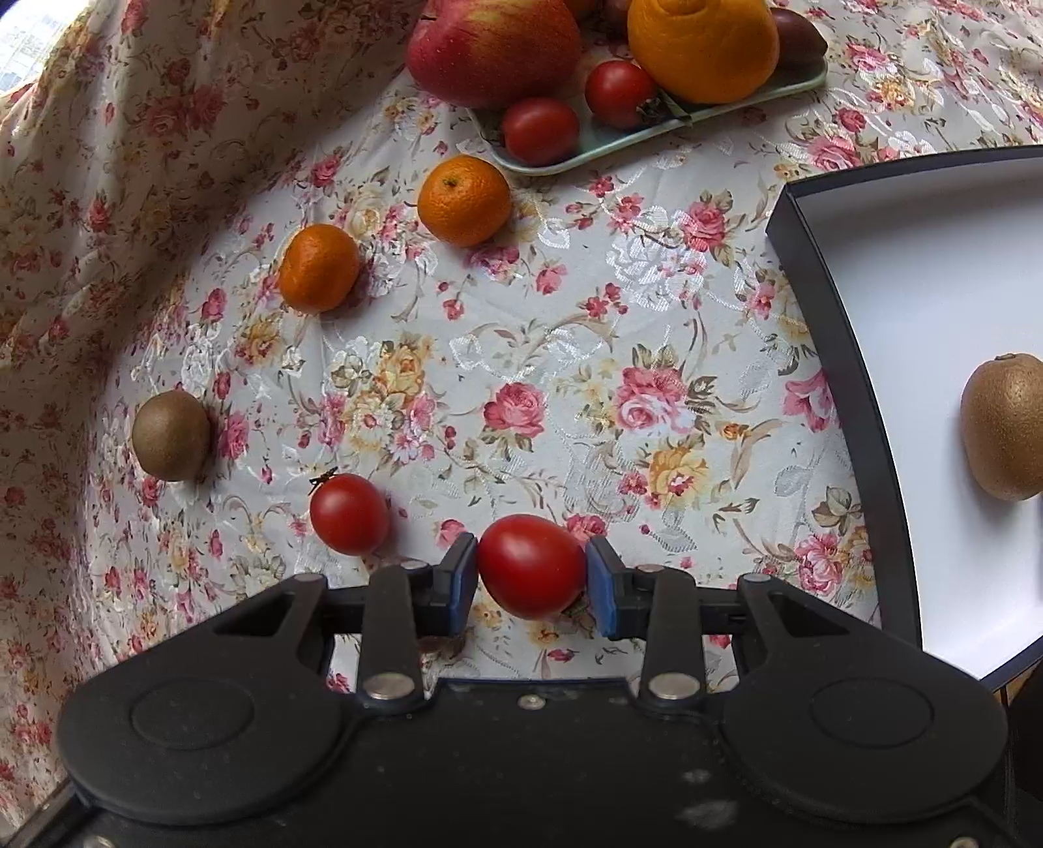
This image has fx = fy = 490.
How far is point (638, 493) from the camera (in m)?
0.184
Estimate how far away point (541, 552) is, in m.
0.125
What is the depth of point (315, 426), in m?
0.221
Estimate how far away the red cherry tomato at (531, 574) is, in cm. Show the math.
Actual size: about 2.9 cm
Endpoints: (531, 515), (531, 620)
Apparent size = 620 - 515 = 105 px
Depth = focal length * actual size / apparent size = 490 * 2.9 / 105 = 13.5 cm
